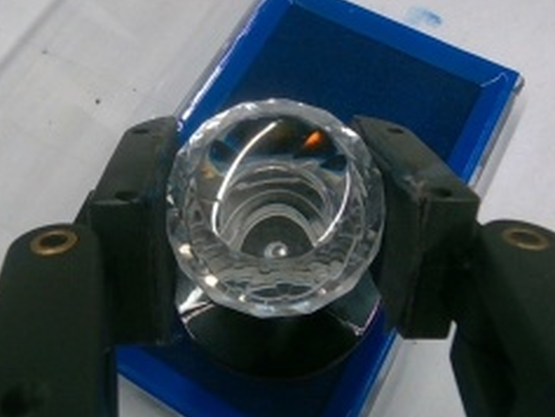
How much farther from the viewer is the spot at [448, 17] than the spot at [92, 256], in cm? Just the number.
11.2

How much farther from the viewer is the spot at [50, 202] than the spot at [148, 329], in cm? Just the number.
7.1

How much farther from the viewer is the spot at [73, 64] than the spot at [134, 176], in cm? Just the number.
9.0

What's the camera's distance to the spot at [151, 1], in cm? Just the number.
18.4

